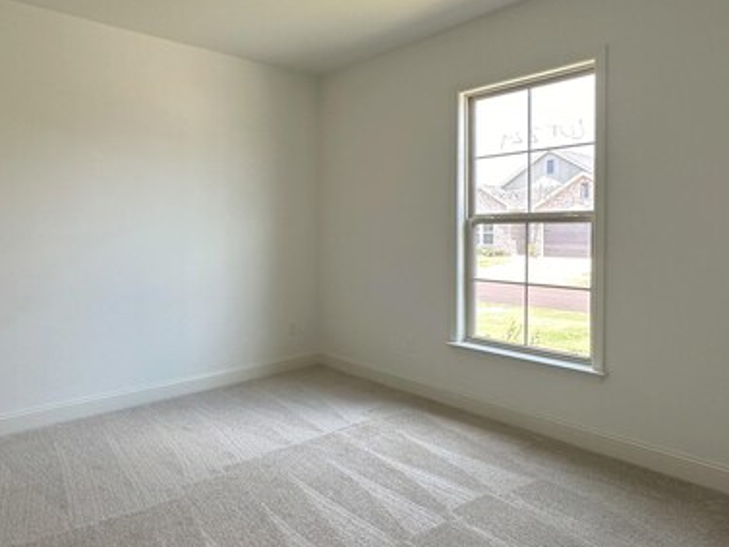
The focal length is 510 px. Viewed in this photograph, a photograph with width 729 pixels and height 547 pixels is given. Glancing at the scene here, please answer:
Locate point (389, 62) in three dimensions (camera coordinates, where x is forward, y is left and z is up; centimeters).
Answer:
(411, -17, 174)

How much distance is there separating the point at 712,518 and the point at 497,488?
34.8 inches

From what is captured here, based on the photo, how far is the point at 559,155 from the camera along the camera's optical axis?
132 inches

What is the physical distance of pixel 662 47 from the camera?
2862mm

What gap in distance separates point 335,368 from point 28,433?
8.36 feet

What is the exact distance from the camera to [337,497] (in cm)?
256

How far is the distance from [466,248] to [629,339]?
1164 mm

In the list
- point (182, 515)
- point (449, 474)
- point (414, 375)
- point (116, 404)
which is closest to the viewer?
point (182, 515)

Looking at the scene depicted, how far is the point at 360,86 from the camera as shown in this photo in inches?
171

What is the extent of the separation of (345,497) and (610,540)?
1117 millimetres

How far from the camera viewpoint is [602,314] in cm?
319

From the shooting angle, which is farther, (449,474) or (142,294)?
(142,294)

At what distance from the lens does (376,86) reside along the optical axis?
4228 mm

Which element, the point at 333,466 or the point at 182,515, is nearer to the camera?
the point at 182,515

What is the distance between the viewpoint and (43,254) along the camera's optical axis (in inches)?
121

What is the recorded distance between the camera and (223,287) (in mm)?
4128

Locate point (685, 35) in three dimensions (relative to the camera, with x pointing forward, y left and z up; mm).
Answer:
(2794, -1596, 1230)

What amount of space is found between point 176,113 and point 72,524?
2.83 m

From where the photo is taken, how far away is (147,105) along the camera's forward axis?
3.52 m

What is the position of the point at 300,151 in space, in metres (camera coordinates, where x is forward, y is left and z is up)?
(4.64, 0.63, 1.15)

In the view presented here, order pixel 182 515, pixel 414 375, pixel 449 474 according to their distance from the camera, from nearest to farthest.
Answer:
1. pixel 182 515
2. pixel 449 474
3. pixel 414 375

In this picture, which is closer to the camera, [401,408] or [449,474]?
[449,474]

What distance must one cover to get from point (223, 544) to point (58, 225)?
230 centimetres
